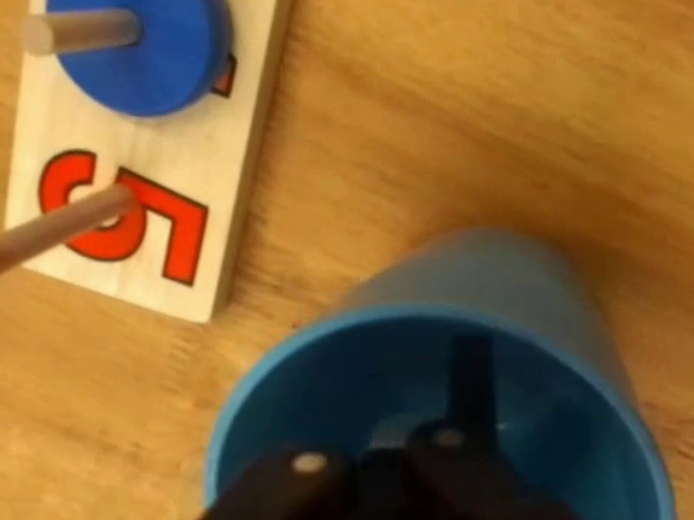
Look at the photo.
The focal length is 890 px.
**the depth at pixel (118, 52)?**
Around 20.1cm.

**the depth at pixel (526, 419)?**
Around 21.9cm.

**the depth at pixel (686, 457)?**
Around 21.5cm.

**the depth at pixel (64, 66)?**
Around 20.6cm.

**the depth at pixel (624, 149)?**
Around 19.7cm.

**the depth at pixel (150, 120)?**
Around 21.5cm.

